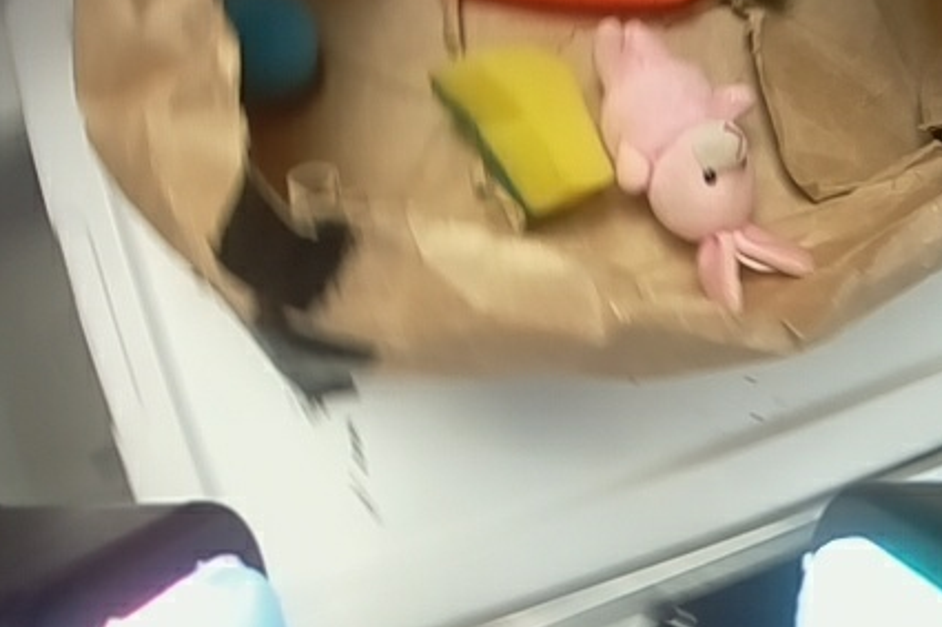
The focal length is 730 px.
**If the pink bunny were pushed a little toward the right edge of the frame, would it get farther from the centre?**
Yes.

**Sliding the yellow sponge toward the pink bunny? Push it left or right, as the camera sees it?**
Right.

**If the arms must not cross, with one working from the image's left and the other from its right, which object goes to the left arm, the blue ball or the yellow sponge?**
The blue ball.

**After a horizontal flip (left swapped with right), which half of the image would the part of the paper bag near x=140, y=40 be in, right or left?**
Right.

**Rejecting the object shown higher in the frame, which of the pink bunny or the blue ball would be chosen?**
The pink bunny.

